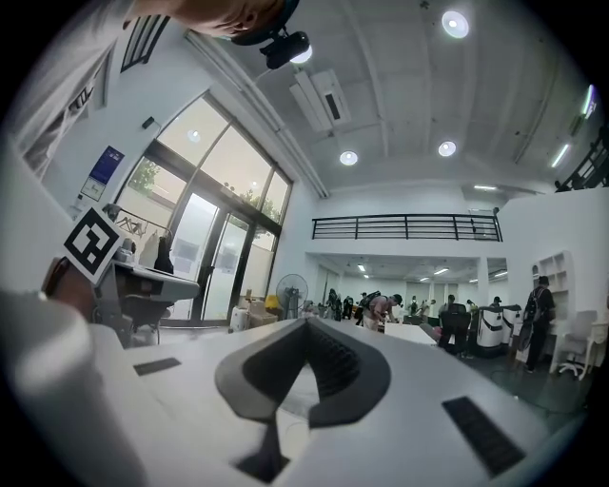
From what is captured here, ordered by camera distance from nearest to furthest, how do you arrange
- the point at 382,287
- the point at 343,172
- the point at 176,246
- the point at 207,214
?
the point at 176,246
the point at 207,214
the point at 343,172
the point at 382,287

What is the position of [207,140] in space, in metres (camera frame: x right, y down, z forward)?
(-2.046, -2.187, 2.181)

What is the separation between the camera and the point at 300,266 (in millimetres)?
4714

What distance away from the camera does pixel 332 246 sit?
4.64m

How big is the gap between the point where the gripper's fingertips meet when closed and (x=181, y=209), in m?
2.87

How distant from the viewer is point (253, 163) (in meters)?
3.29

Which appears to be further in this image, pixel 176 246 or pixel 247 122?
pixel 247 122

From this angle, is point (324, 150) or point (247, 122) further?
point (324, 150)

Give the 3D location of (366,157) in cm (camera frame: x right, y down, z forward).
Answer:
(226.4, -344.6, 477.0)

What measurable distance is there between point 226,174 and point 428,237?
5.51 m

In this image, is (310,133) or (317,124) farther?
(310,133)

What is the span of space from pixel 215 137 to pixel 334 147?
155.21 inches

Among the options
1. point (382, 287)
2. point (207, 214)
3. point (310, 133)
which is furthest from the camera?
point (382, 287)

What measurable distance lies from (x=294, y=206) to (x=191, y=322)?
3.92 meters

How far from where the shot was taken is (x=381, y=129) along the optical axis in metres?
3.61

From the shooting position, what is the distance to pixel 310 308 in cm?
482.4

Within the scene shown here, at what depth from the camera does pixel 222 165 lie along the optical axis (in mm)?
2535

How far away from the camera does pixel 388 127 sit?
352.6cm

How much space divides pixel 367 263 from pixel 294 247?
316.8cm

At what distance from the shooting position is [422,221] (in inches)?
142.83

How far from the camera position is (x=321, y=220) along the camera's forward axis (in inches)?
206.06

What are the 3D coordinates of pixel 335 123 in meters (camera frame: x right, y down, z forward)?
(0.730, -3.288, 3.078)

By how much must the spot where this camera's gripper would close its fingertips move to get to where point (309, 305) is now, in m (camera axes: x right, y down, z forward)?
(0.076, 2.140, 5.008)

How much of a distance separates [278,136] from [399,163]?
14.496 ft

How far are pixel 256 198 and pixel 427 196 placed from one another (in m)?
5.31

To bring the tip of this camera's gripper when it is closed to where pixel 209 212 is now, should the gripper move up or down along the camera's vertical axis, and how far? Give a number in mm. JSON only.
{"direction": "up", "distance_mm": 711}

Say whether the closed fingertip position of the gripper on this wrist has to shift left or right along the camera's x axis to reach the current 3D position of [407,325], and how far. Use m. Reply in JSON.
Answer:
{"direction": "right", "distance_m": 1.769}
